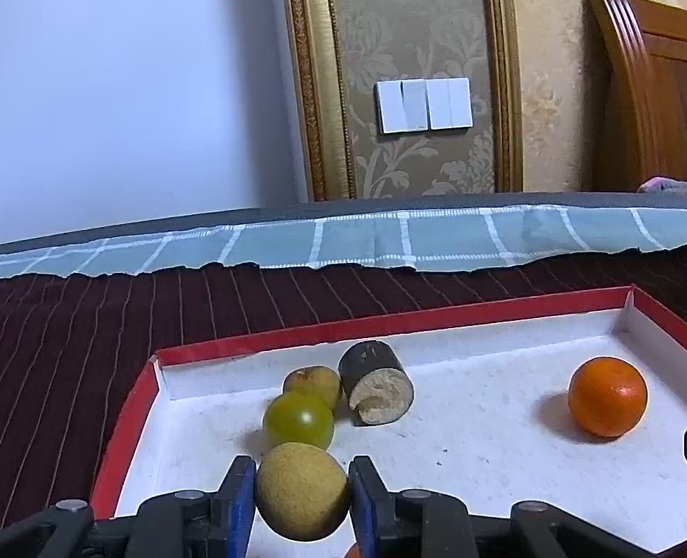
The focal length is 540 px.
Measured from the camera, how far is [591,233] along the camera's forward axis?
1.679ft

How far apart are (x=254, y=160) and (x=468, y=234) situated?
51.7 cm

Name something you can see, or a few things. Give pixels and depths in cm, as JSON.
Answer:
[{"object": "tan round fruit", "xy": [301, 491], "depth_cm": 12.7}, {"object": "red-rimmed white tray", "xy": [236, 346], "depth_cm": 29.3}, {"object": "light checked cloth", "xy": [377, 241], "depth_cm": 52.1}, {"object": "small tan fruit", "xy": [312, 380], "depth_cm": 26.5}, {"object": "wooden headboard", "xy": [652, 80], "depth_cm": 91.6}, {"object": "green fruit", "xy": [298, 422], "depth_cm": 23.6}]

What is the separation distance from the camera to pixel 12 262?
59.8 cm

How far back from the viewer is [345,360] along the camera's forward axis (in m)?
0.28

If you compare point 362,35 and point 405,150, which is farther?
point 405,150

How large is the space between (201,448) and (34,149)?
0.79 meters

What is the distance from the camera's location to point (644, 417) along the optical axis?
0.25 m

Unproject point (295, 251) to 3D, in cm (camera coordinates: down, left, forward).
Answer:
(-2.7, 4.5, 51.4)

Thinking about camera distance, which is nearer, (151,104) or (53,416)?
(53,416)

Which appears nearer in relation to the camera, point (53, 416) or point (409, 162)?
point (53, 416)

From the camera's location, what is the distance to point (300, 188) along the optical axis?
91.3 centimetres

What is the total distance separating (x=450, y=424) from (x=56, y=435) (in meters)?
0.23

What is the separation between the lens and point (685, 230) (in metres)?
0.51

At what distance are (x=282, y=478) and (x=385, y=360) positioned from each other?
0.458 feet

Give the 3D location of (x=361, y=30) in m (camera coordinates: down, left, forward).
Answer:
(-0.405, -0.035, 0.807)

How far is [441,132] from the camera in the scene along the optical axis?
89.9cm

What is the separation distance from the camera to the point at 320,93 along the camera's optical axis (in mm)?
809
